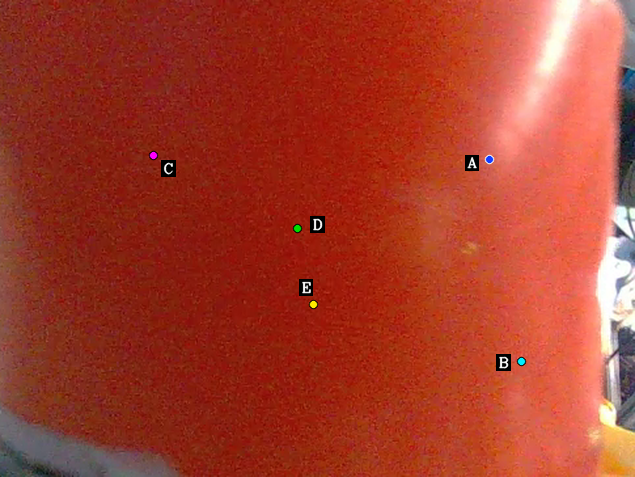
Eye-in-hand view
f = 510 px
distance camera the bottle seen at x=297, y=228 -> 1.8 inches.
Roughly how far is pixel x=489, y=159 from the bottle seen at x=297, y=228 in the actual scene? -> 0.8 inches.
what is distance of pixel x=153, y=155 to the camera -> 1.8 inches.
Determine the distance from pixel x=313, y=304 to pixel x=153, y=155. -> 0.8 inches.
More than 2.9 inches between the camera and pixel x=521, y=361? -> No.
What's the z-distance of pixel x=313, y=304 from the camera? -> 1.9 inches.
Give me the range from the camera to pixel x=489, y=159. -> 2.0 inches.
